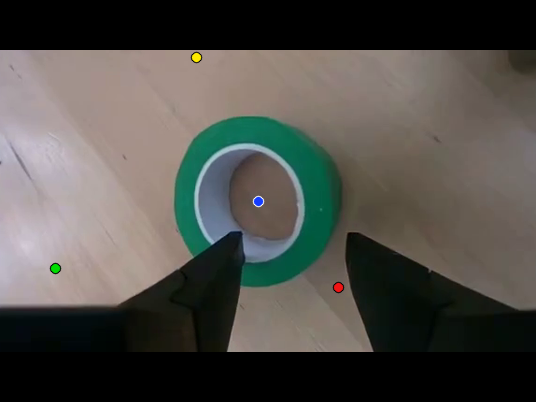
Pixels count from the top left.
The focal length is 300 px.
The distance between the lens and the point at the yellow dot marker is 13cm.
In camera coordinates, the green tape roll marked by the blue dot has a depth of 13cm.
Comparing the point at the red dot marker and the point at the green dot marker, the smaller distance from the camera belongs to the point at the red dot marker.
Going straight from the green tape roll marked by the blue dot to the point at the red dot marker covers 5cm.
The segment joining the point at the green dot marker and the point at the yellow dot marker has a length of 14cm.
